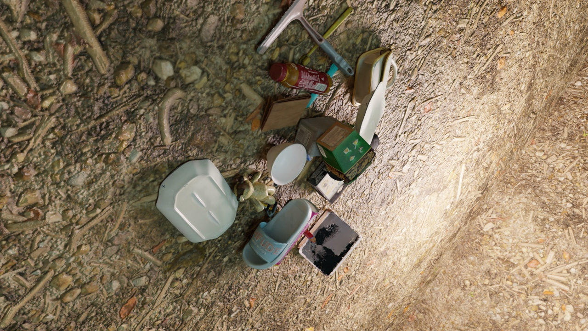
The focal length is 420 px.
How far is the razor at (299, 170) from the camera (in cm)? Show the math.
Edges: (276, 185), (310, 158)
Real size across the line of sight ≈ 12.2 cm
Apparent size = √((310 − 276)² + (185 − 158)²) = 43 px
Depth = focal length × real size / apparent size = 420 × 12.2 / 43 = 119.2 cm
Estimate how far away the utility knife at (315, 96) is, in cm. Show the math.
Edges: (336, 65), (306, 108)
Real size across the line of sight ≈ 13.4 cm
Apparent size = √((336 − 306)² + (108 − 65)²) = 52 px
Depth = focal length × real size / apparent size = 420 × 13.4 / 52 = 108.2 cm
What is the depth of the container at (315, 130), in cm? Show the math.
Edges: (331, 116), (310, 156)
Real size across the line of sight ≈ 12.2 cm
Apparent size = √((331 − 310)² + (156 − 116)²) = 45 px
Depth = focal length × real size / apparent size = 420 × 12.2 / 45 = 113.9 cm
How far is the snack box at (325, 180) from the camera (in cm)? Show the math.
Edges: (314, 170), (340, 195)
Real size across the line of sight ≈ 11.0 cm
Apparent size = √((340 − 314)² + (195 − 170)²) = 36 px
Depth = focal length × real size / apparent size = 420 × 11.0 / 36 = 128.3 cm
